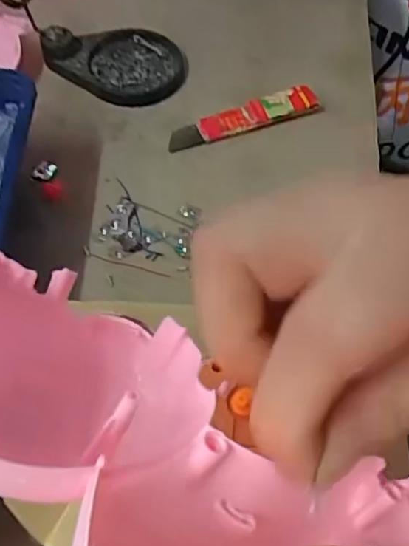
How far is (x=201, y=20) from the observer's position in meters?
0.488

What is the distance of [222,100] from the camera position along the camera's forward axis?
0.405m

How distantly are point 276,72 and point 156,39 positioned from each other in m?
0.094

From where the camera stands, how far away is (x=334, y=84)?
0.400 meters

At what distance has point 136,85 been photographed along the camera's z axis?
39.6cm

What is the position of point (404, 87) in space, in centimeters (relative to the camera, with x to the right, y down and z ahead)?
(26.9, -24.7, 74.5)

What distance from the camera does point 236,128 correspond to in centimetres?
37.4

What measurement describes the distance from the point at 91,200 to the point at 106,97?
0.093 meters

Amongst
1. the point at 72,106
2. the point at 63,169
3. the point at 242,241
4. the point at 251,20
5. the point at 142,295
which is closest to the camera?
the point at 242,241

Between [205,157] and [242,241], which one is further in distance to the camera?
[205,157]

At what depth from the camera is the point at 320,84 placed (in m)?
0.401

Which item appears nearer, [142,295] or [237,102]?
[142,295]

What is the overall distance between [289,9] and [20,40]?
0.680 feet

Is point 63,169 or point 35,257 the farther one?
point 63,169

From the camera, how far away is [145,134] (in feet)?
1.223

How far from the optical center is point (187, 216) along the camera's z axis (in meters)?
0.336

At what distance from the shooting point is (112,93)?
0.397 metres

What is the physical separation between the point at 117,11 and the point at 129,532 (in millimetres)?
475

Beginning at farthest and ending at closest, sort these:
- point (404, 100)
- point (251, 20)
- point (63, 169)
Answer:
1. point (404, 100)
2. point (251, 20)
3. point (63, 169)

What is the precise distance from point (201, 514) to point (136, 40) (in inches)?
14.53

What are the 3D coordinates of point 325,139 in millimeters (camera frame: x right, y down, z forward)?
(82, -89, 374)

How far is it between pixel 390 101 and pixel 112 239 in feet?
1.883

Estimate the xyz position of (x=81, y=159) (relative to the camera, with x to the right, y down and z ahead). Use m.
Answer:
(-0.076, -0.070, 0.360)
